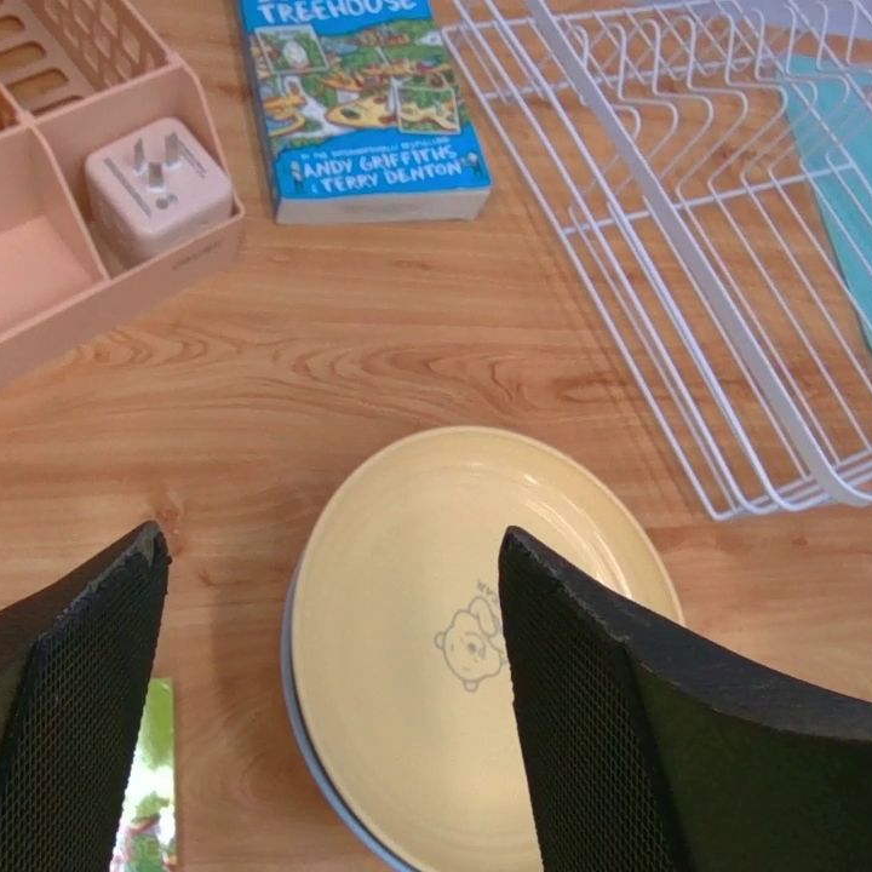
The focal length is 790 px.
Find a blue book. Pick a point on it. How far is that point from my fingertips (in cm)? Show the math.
Where the fingertips would meet: at (331, 544), depth ≈ 14.9 cm
Blue book: at (376, 159), depth ≈ 46.9 cm
Forward = object depth − fingertip depth = 46.9 − 14.9 = 32.0 cm
Right of the fingertips ≈ 2.5 cm
Down from the fingertips ≈ -18.9 cm
Straight-line distance = √(forward² + right² + down²) = √(32.0² + 2.5² + (-18.9)²) = 37.2 cm
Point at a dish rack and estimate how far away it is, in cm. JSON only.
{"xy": [698, 125], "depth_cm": 58.5}
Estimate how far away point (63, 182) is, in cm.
35.5
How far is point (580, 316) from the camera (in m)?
0.49
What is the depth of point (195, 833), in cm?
33.7
